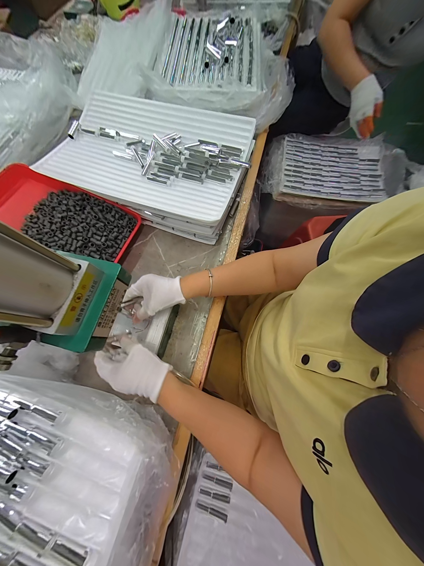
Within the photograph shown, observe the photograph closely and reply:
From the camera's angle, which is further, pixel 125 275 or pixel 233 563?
pixel 233 563

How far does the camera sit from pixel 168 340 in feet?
1.39

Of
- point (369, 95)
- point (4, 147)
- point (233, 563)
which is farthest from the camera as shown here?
point (369, 95)

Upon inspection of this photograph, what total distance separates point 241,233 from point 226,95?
429mm

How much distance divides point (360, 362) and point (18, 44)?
1401 millimetres

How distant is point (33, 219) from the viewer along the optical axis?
0.50 meters

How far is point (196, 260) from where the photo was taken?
1.637 feet

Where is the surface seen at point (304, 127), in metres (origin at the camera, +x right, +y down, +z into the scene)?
(0.457, -0.767, 0.911)

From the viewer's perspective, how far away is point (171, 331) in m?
0.44

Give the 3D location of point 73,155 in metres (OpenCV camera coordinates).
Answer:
(-0.374, -0.343, 0.497)

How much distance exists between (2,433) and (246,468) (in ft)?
1.23

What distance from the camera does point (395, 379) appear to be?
15.9 cm

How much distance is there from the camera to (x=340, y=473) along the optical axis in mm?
169

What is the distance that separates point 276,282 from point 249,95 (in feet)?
1.88

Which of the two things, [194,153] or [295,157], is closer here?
[194,153]

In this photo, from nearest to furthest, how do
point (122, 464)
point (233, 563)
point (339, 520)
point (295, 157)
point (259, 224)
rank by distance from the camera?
point (339, 520) < point (122, 464) < point (233, 563) < point (295, 157) < point (259, 224)

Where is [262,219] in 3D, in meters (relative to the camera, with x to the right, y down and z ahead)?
(0.278, -0.347, 1.014)

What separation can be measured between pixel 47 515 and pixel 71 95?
3.585 feet

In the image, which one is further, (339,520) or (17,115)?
(17,115)

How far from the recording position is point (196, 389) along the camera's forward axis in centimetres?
33.1

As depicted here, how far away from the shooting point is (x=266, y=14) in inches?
33.24

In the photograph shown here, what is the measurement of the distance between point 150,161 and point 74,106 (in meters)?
0.54

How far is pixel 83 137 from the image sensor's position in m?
0.52
